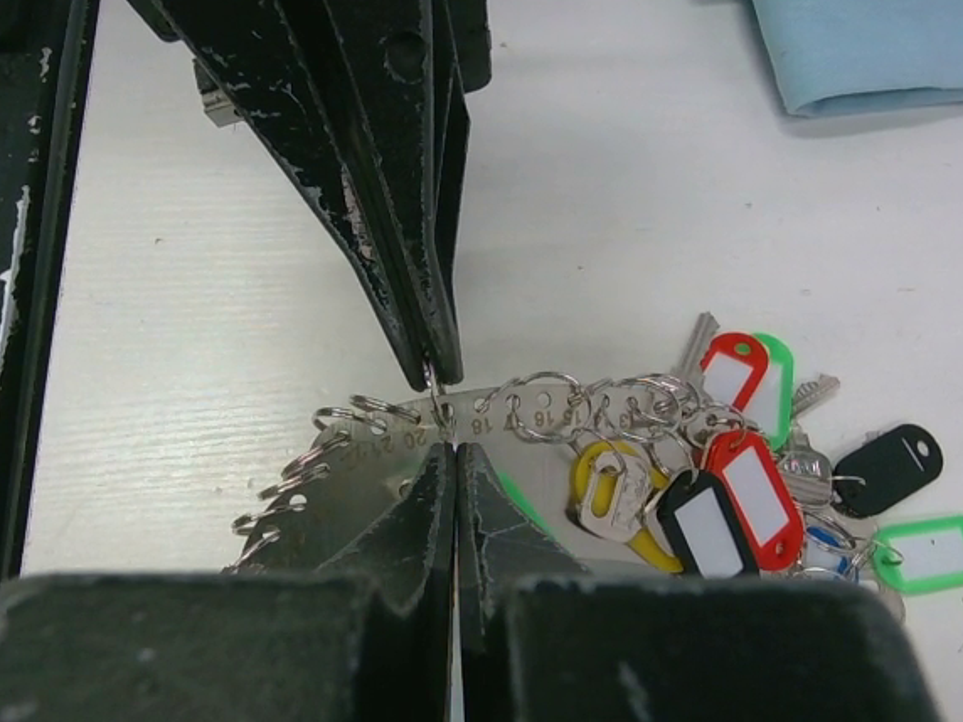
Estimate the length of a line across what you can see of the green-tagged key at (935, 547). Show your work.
Real size ≈ 2.3 cm
Edges: (931, 520), (942, 590)
Apparent size = √((942 - 931)² + (590 - 520)²) = 71 px
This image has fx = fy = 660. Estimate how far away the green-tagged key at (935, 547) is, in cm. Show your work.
Depth = focal length × real size / apparent size = 660 × 2.3 / 71 = 21.4 cm
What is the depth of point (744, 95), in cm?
29.1
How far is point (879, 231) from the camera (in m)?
0.270
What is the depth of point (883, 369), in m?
0.247
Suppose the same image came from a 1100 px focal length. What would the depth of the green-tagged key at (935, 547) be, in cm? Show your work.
Depth = focal length × real size / apparent size = 1100 × 2.3 / 71 = 35.6 cm
